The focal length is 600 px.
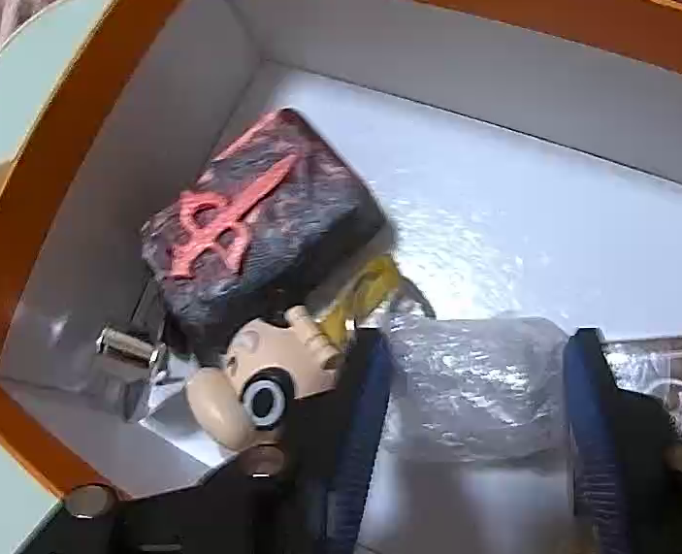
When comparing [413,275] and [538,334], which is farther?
[413,275]

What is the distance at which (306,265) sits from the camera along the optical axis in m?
0.143

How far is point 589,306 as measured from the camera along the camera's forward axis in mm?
136

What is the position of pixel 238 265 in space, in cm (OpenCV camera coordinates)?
(-2.5, -0.2, 14.2)

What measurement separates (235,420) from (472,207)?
3.12 inches

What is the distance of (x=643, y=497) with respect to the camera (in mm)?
68

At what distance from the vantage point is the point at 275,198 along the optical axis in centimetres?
14.3

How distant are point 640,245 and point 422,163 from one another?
2.42 inches

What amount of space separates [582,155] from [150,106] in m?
0.116

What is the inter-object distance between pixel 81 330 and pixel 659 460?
0.140m

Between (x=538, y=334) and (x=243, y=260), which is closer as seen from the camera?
(x=538, y=334)

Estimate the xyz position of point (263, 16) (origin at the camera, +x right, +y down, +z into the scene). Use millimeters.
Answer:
(-24, -72, 156)

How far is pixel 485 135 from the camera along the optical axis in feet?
0.509

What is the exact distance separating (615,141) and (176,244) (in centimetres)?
11.3

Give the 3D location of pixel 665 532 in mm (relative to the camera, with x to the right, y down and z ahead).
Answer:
(38, 33, 62)

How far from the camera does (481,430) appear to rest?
0.122 meters

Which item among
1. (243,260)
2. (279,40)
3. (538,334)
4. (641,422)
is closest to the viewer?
(641,422)

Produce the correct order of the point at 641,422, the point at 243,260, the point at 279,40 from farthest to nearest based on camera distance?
the point at 279,40 → the point at 243,260 → the point at 641,422

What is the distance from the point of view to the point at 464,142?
156mm

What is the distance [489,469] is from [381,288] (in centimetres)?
5.2

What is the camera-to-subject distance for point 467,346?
0.124 m

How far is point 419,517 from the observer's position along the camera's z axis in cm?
14.2
